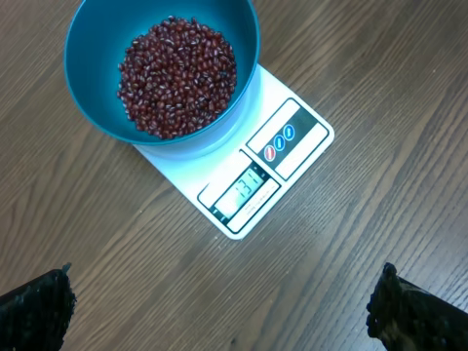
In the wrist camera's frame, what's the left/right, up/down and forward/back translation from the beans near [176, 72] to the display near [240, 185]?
6.2 cm right, 11.0 cm down, 1.5 cm forward
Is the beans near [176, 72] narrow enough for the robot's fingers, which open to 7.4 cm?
no
